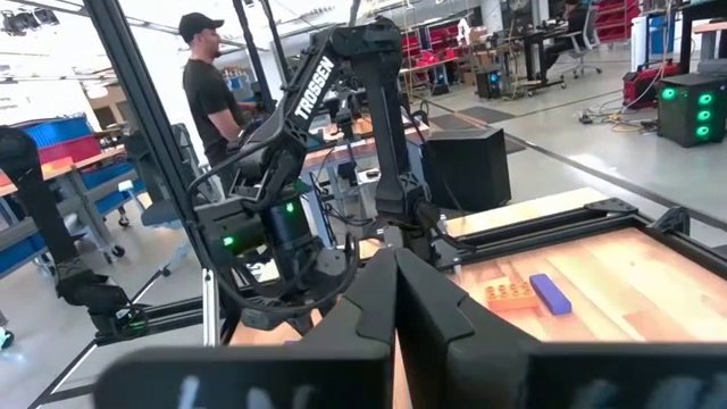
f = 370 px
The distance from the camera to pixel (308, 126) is 46 cm.
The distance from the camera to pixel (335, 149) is 184 cm.
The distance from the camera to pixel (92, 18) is 51 cm.
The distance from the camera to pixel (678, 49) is 337 cm.
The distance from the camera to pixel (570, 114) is 441 cm.
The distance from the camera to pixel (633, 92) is 378 cm.
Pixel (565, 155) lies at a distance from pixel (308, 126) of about 339 cm.
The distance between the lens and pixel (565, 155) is 326 cm.
